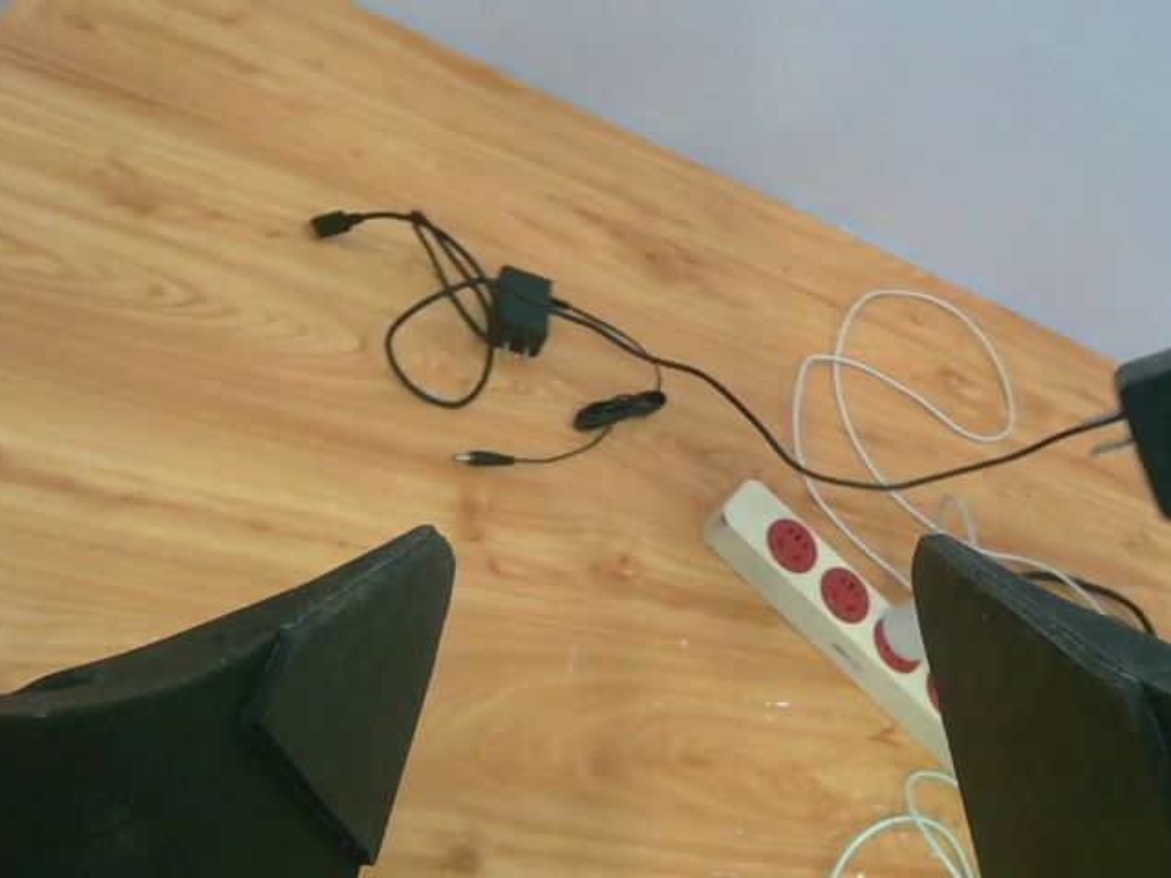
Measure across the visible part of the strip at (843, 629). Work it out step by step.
True size ≈ 5.3 cm
Edge pixels: (822, 652), (878, 592)
Size in pixels = √((878 − 822)² + (652 − 592)²) = 82 px
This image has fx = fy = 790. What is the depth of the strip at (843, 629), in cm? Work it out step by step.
Distance from the camera = focal length × true size / size in pixels = 790 × 5.3 / 82 = 51.1 cm
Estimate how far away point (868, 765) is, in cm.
46.8
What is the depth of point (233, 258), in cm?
44.3
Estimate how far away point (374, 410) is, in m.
0.436
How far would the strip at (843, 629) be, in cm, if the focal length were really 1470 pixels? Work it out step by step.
Distance from the camera = focal length × true size / size in pixels = 1470 × 5.3 / 82 = 95.0 cm
